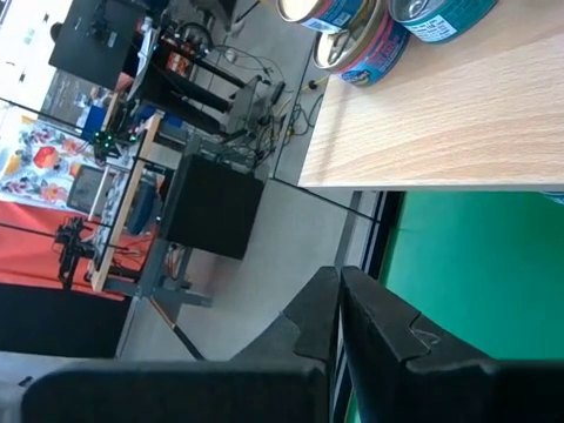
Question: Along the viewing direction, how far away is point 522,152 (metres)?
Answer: 0.20

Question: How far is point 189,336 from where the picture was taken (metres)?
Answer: 3.20

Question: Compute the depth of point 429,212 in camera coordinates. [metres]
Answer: 0.43

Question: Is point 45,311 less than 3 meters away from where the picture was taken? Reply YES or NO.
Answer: NO.

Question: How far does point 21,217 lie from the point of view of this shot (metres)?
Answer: 4.11

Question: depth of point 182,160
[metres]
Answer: 2.66

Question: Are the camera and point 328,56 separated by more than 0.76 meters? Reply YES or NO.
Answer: NO.

